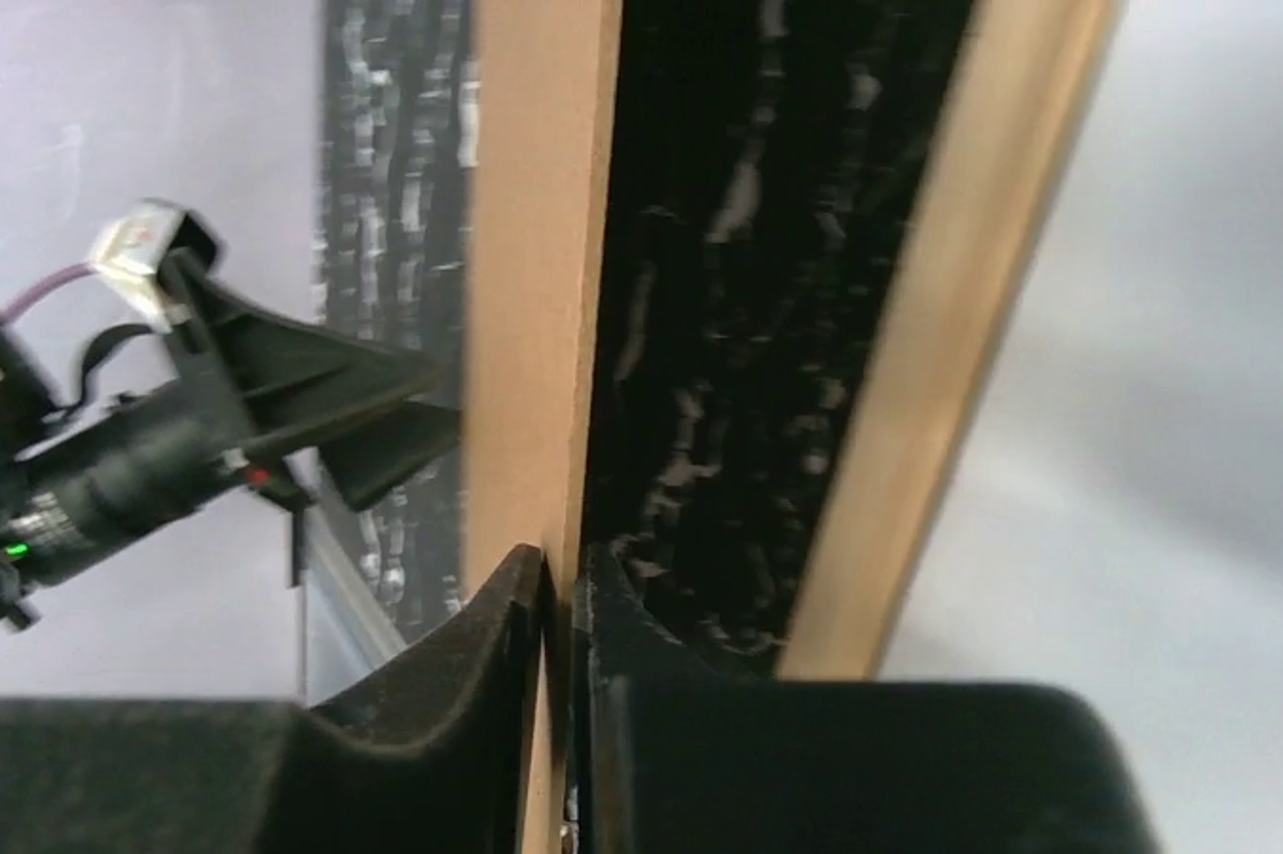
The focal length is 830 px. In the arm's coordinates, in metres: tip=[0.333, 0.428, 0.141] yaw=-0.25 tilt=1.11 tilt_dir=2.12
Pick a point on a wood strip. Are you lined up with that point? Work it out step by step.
Wood strip: at (1031, 55)
Spot straight below the gripper: (915, 482)
Offset right in the image ≈ 0.025 m
Offset up in the image ≈ 0.095 m
Image right, in the arm's axes = (cos(yaw), sin(yaw)) = (cos(-0.25), sin(-0.25)) = (0.969, -0.247)
Image up, in the arm's axes = (-sin(yaw), cos(yaw)) = (0.247, 0.969)
Move = offset right × image right + offset up × image up = 0.025 × (0.969, -0.247) + 0.095 × (0.247, 0.969) = (0.048, 0.086) m
New position = tip + move = (0.333, 0.428) + (0.048, 0.086) = (0.381, 0.514) m
Distance to move = √(0.048² + 0.086²) = 0.098 m
Lined up (within 0.02 m)? 0.098 ≥ 0.02, so no
